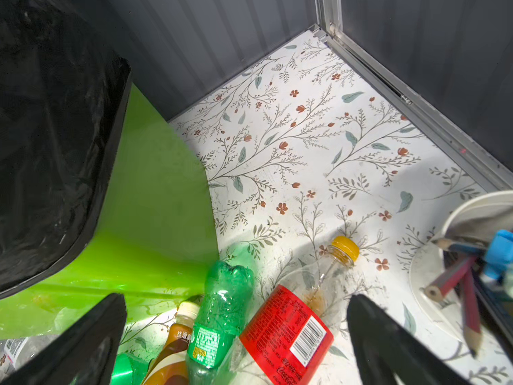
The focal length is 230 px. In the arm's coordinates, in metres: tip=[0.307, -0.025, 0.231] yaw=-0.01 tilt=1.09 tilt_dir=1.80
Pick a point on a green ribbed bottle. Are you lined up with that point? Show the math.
Green ribbed bottle: pixel (222, 312)
Where the gripper would land if it went straight down: (302, 321)
Gap right in the picture ≈ -0.091 m
Gap up in the picture ≈ 0.011 m
Picture right, in the arm's axes = (cos(yaw), sin(yaw)) = (cos(-0.01), sin(-0.01)) = (1.000, -0.010)
Picture up, in the arm's axes = (-sin(yaw), cos(yaw)) = (0.010, 1.000)
Move = gap right × picture right + gap up × picture up = -0.091 × (1.000, -0.010) + 0.011 × (0.010, 1.000) = (-0.091, 0.012) m
New position = tip + move = (0.307, -0.025) + (-0.091, 0.012) = (0.216, -0.013) m
Length of the move = √((-0.091)² + 0.012²) = 0.092 m
Lined up (within 0.02 m)? 0.092 ≥ 0.02, so no
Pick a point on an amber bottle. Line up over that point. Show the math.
Amber bottle: pixel (176, 348)
Where the gripper would land if it went straight down: (302, 321)
Gap right in the picture ≈ -0.154 m
Gap up in the picture ≈ -0.021 m
Picture right, in the arm's axes = (cos(yaw), sin(yaw)) = (cos(-0.01), sin(-0.01)) = (1.000, -0.010)
Picture up, in the arm's axes = (-sin(yaw), cos(yaw)) = (0.010, 1.000)
Move = gap right × picture right + gap up × picture up = -0.154 × (1.000, -0.010) + (-0.021) × (0.010, 1.000) = (-0.154, -0.019) m
New position = tip + move = (0.307, -0.025) + (-0.154, -0.019) = (0.153, -0.044) m
Length of the move = √((-0.154)² + (-0.019)²) = 0.155 m
Lined up before the move (within 0.02 m)? 0.155 ≥ 0.02, so no
